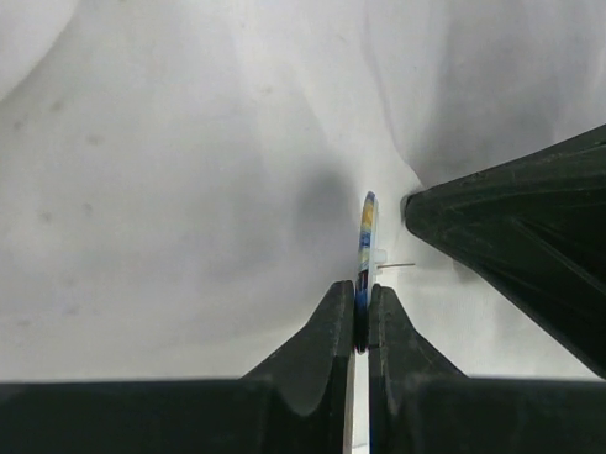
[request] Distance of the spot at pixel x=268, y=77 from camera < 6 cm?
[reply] no
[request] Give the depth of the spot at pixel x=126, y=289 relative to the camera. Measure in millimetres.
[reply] around 148 mm
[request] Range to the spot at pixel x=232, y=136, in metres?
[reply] around 0.15 m
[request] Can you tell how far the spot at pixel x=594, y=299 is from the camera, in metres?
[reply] around 0.14 m
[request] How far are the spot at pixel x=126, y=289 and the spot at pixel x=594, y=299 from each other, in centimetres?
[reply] around 13 cm
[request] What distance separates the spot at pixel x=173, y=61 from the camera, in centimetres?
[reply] around 14 cm
